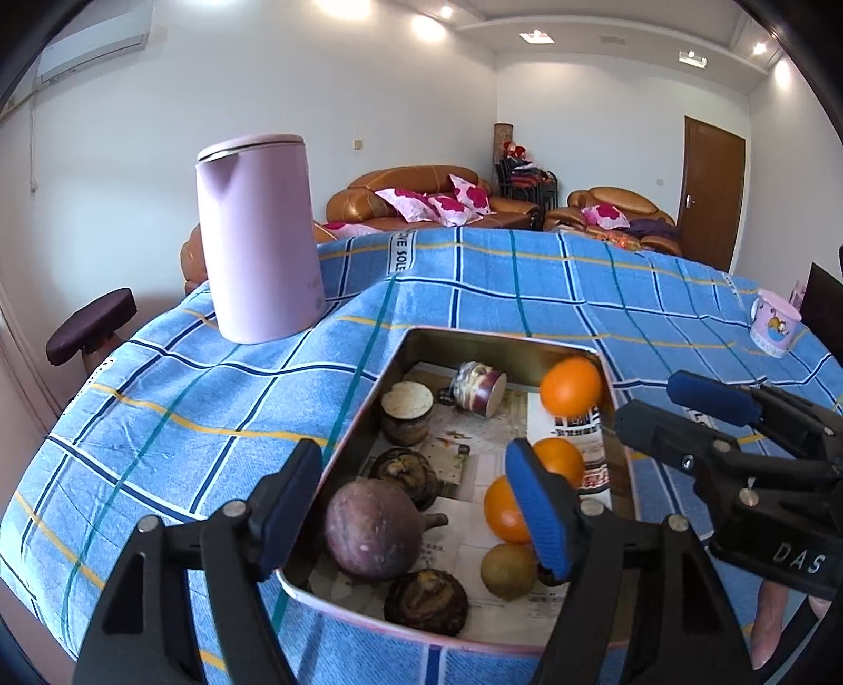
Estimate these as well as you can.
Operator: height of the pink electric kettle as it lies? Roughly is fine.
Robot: It's 19 centimetres tall.
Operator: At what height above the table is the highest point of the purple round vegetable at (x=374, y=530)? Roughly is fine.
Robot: It reaches 5 centimetres.
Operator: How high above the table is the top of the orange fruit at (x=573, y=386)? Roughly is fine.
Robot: Its top is 4 centimetres up.
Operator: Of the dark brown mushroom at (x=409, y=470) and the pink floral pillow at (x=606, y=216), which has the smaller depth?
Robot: That would be the dark brown mushroom.
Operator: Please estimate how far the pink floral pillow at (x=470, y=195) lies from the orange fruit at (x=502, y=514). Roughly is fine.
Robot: I'd say 313 centimetres.
